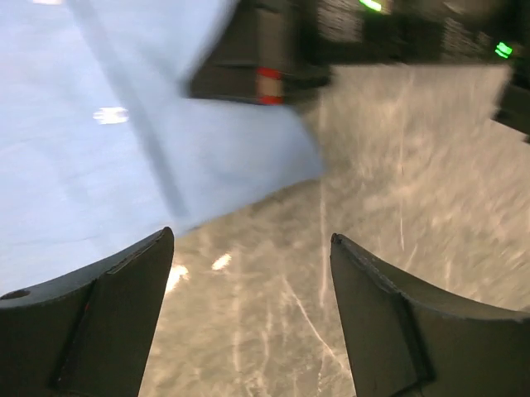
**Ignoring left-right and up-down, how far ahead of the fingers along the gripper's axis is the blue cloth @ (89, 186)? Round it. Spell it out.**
Nine centimetres

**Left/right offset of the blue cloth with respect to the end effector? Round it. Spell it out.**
Left fourteen centimetres

